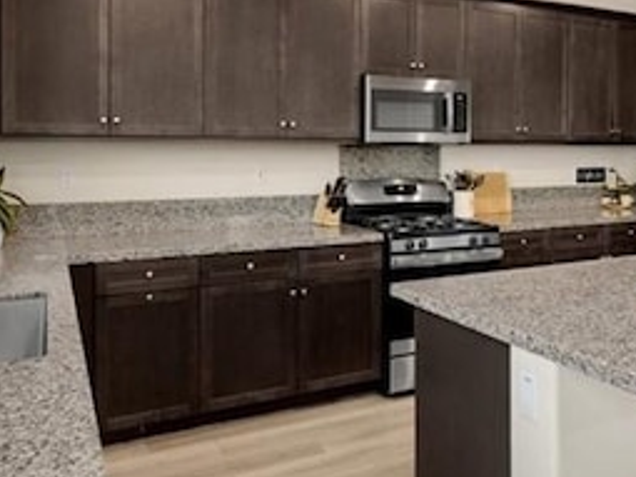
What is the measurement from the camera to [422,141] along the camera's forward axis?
13.1 feet

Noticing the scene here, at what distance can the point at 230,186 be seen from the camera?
399 centimetres

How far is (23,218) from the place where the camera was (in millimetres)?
3584

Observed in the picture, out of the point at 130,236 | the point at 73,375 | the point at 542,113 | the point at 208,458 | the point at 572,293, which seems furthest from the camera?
the point at 542,113

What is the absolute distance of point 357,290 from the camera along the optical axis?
3614mm

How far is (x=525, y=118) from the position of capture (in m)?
4.40

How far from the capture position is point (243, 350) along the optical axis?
3.43m

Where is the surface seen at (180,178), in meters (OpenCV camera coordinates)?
(-0.73, -0.35, 3.88)

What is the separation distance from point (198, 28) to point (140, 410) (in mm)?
1861

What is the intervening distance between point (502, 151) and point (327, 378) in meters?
2.12

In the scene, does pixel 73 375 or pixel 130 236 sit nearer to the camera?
pixel 73 375

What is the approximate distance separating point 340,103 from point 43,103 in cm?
150

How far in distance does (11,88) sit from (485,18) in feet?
8.98

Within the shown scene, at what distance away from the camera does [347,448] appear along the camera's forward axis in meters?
3.13

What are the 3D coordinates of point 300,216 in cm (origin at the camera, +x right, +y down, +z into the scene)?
(-8, -15, 414)

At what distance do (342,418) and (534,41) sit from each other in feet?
8.93

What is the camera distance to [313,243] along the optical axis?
349 cm

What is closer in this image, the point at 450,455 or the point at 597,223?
the point at 450,455

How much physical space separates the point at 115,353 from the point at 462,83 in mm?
2466

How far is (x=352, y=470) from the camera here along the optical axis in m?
2.92

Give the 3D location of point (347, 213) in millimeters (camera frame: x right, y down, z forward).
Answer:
(198, -162, 4059)

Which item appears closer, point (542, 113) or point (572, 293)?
point (572, 293)

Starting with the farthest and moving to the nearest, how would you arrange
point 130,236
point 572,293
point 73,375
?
1. point 130,236
2. point 572,293
3. point 73,375
